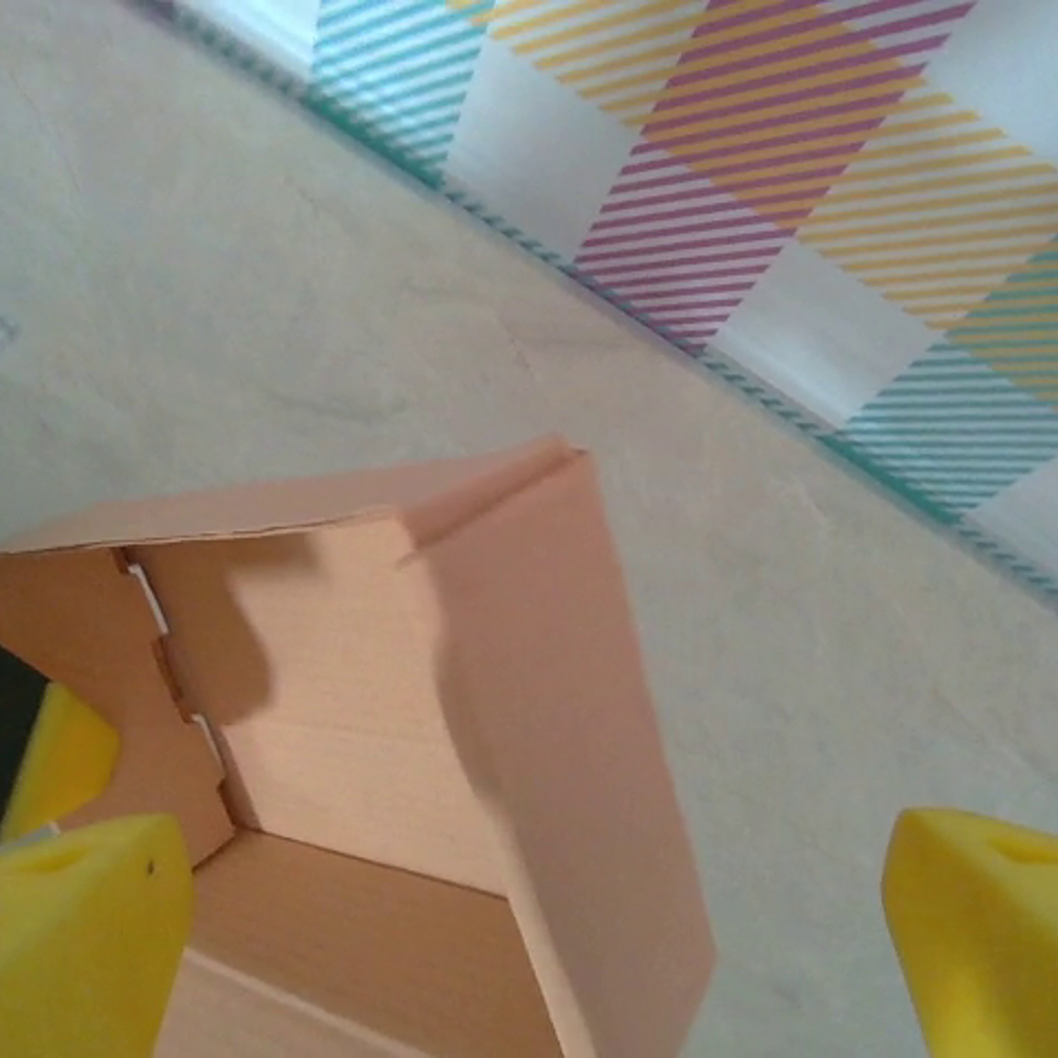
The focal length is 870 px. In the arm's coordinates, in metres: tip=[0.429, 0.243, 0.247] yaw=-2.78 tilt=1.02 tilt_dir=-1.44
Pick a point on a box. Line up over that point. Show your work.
Box: pixel (382, 730)
Going straight down, the gripper lands at: (353, 940)
Offset right in the picture ≈ 0.000 m
Offset up in the picture ≈ 0.042 m
Picture right, in the arm's axes = (cos(yaw), sin(yaw)) = (cos(-2.78), sin(-2.78)) = (-0.935, -0.354)
Picture up, in the arm's axes = (-sin(yaw), cos(yaw)) = (0.354, -0.935)
Move = offset right × picture right + offset up × picture up = 0.000 × (-0.935, -0.354) + 0.042 × (0.354, -0.935) = (0.015, -0.039) m
New position = tip + move = (0.429, 0.243) + (0.015, -0.039) = (0.444, 0.204) m
Length of the move = √(0.015² + (-0.039)²) = 0.042 m
Lined up to begin with (within 0.02 m)? 0.042 ≥ 0.02, so no
